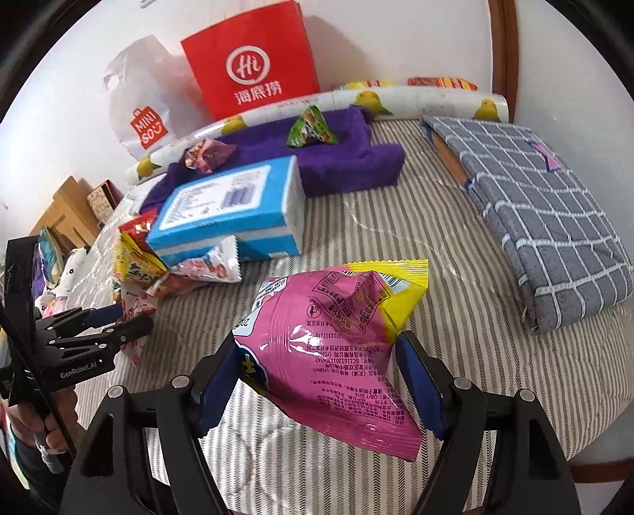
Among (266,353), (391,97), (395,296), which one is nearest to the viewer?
(266,353)

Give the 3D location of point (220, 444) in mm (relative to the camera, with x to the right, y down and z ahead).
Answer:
(-75, 129, 134)

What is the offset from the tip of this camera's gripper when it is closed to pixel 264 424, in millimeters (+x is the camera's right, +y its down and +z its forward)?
(-41, 72, 13)

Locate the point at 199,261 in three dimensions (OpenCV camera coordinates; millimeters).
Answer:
(-115, -8, 208)

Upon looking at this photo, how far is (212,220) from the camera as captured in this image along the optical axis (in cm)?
18.8

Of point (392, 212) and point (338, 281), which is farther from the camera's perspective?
point (392, 212)

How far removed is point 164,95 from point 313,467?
1.993 feet

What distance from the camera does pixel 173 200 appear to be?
0.748ft

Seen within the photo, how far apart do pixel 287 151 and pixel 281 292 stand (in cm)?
31.4

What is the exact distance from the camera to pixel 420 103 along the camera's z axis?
0.337m

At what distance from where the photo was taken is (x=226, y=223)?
0.189 m

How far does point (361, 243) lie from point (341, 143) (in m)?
0.203

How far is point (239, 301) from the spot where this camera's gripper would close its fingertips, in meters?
0.106

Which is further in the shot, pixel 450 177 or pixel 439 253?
pixel 450 177

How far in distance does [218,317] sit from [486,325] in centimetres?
22.1

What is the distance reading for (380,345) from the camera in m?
0.105

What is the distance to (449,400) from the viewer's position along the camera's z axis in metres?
0.064

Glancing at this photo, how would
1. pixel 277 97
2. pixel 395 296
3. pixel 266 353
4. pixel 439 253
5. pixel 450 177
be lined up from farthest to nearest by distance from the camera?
pixel 277 97
pixel 450 177
pixel 439 253
pixel 395 296
pixel 266 353

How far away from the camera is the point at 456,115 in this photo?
0.341 metres

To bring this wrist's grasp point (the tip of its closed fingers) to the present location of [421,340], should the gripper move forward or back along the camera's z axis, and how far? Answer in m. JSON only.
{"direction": "forward", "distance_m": 0.029}

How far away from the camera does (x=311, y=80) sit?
14.14 inches

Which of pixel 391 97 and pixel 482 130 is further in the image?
pixel 391 97

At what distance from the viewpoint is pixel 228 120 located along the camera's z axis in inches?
14.66

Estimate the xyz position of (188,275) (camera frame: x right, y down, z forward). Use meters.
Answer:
(-0.127, 0.005, 0.207)

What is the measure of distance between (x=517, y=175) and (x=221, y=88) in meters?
0.519

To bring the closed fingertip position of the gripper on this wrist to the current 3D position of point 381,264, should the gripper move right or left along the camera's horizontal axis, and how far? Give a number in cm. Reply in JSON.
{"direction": "right", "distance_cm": 3.0}

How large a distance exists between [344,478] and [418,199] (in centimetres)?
26.4
